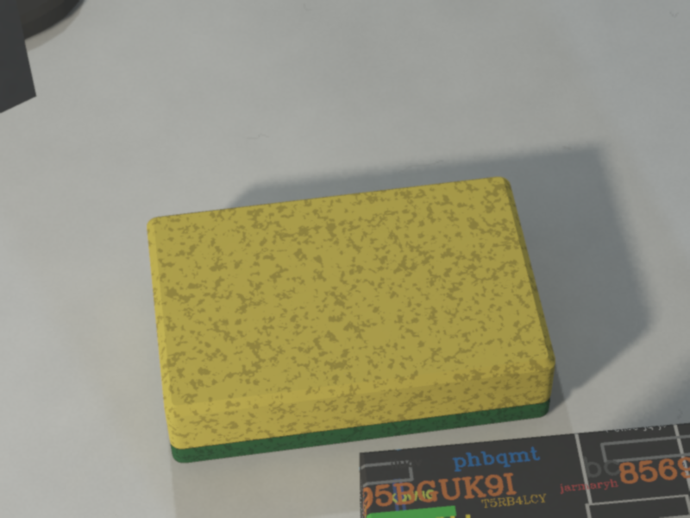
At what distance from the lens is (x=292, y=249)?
467 millimetres

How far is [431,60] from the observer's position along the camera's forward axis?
540mm

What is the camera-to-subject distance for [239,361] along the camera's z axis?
44.6 centimetres

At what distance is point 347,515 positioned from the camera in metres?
0.447

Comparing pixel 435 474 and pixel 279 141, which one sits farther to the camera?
pixel 279 141

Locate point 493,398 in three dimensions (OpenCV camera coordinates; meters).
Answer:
(0.037, 0.034, 0.452)

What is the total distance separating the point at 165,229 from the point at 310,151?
6.4 cm

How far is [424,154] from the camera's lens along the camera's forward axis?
518 mm

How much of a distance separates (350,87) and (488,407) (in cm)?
12.2

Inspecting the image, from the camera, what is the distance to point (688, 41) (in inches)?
21.39

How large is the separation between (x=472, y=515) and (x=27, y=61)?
0.121 meters

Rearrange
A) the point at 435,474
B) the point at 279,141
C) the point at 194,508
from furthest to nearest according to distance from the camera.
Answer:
the point at 279,141 → the point at 194,508 → the point at 435,474

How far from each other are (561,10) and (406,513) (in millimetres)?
239

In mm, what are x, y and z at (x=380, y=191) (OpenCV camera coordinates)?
(9, -18, 478)

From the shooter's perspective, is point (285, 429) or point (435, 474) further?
point (285, 429)

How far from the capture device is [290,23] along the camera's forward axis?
0.550 m

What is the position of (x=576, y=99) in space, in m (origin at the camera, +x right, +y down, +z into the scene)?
(0.067, -0.046, 0.530)

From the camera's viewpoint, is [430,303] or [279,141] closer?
[430,303]

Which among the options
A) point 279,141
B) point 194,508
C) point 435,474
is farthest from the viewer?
point 279,141

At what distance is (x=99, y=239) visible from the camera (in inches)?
19.71

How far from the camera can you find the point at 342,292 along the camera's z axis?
18.05 inches

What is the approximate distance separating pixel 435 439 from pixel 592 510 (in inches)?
4.29

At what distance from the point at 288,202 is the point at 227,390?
0.197 feet
